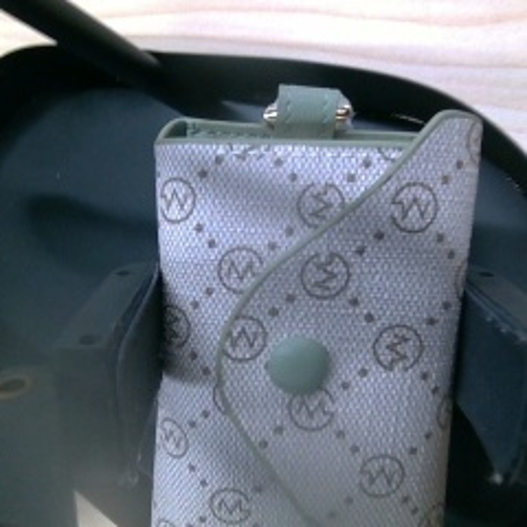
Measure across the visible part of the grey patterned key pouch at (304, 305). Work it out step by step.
Physical size ~ 5.0 cm
Opposite edges: (166, 305), (458, 307)
Apparent size = sqrt((458 - 166)**2 + (307 - 305)**2) = 292 px
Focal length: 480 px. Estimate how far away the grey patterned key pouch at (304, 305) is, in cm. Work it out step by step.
Depth = focal length * physical size / apparent size = 480 * 5.0 / 292 = 8.2 cm
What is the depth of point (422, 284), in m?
0.077
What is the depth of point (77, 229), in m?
0.220
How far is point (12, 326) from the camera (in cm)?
23.6
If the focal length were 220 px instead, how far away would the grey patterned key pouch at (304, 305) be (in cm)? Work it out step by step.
Depth = focal length * physical size / apparent size = 220 * 5.0 / 292 = 3.8 cm
